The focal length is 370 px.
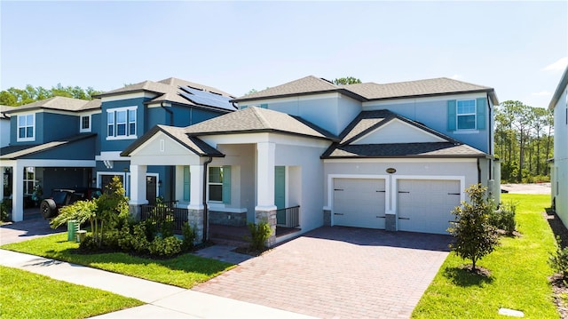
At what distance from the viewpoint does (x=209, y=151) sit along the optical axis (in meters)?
12.8

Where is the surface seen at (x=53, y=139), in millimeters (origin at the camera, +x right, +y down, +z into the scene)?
(-14002, -1187, 22250)

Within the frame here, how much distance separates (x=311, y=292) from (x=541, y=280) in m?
5.57

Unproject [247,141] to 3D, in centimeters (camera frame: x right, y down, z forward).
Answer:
(-129, -62, 1283)

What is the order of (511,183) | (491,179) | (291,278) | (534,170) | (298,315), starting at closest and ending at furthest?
(298,315) < (291,278) < (491,179) < (511,183) < (534,170)

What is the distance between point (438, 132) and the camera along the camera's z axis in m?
16.2

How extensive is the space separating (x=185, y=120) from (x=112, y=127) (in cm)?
412

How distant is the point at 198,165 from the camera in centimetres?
1244

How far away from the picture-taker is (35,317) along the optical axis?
6828mm

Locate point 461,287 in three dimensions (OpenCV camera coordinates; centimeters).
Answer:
(404, 291, 834)

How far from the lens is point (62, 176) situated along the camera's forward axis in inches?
886

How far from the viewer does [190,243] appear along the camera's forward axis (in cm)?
1192

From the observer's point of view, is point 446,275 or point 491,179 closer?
point 446,275

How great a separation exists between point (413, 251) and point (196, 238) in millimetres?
7126

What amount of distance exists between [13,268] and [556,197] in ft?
78.7

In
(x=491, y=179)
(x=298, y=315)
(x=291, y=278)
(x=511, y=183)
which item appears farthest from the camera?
(x=511, y=183)

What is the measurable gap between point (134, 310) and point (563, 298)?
8.84 metres

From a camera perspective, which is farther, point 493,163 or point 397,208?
point 493,163

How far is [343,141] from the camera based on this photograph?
54.9 feet

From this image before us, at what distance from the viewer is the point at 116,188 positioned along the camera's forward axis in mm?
13312

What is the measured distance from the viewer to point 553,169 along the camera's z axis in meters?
22.6

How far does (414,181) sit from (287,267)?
23.7ft
